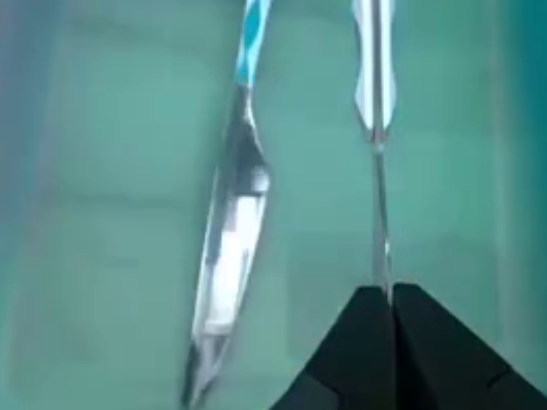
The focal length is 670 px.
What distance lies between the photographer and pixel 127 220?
229 millimetres

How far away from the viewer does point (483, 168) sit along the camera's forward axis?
26.7cm

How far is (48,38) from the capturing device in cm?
24.1

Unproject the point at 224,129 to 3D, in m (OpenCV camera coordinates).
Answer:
(-0.017, -0.027, 0.246)

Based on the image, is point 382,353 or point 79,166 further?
point 79,166

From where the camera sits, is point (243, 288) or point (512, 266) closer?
point (243, 288)

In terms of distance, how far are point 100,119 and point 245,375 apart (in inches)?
3.97

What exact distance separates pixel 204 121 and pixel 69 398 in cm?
10.4

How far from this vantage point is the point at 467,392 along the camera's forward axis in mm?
69

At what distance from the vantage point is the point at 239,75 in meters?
0.252

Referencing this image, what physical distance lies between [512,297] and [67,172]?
6.61 inches

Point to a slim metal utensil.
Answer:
(367, 11)

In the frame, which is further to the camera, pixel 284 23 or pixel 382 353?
pixel 284 23

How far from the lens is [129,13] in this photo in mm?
251

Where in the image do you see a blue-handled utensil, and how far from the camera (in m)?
(245, 114), 0.249 m

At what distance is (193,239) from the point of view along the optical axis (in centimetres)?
23.3

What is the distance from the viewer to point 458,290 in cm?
24.8

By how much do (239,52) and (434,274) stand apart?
0.111 metres

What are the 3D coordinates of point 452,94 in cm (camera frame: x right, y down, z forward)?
(7.4, -4.6, 27.4)
